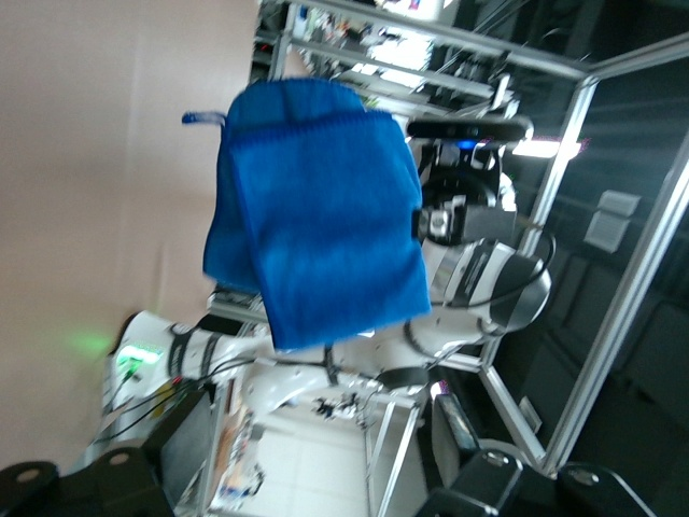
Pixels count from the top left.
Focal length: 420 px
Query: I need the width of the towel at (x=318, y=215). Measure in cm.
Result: I'd put it at 13.3 cm.
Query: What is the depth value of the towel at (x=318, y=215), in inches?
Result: The towel at (x=318, y=215) sits about 10.0 in away.
